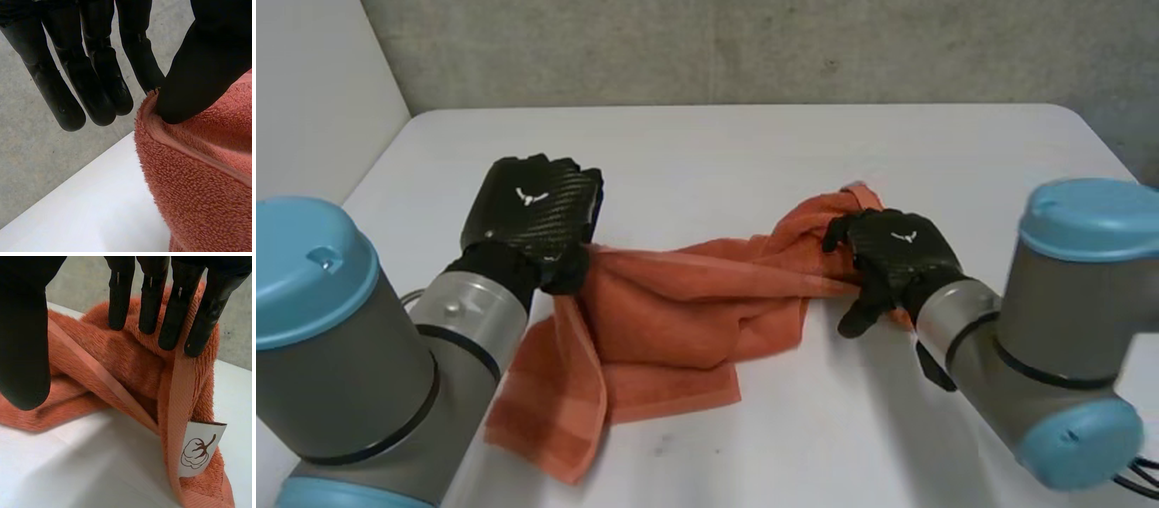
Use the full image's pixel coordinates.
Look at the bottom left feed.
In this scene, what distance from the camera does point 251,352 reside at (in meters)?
0.570

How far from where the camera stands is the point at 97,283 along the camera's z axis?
71.7 centimetres

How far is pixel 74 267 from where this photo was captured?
2.431 ft

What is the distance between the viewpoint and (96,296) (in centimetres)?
73.4

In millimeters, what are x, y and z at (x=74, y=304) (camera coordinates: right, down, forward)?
(-197, -299, 786)

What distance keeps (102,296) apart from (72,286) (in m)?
0.143

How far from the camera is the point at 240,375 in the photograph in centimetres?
54.8

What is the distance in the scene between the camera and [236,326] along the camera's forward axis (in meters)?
0.568

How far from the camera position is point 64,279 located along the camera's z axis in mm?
776

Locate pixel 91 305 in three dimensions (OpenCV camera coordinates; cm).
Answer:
(-12.6, -28.3, 75.2)

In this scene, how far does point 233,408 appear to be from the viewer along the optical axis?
43.0 cm

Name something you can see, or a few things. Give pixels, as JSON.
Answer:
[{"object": "towel", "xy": [124, 361]}, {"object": "white label", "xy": [200, 447]}]

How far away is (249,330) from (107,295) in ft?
1.479
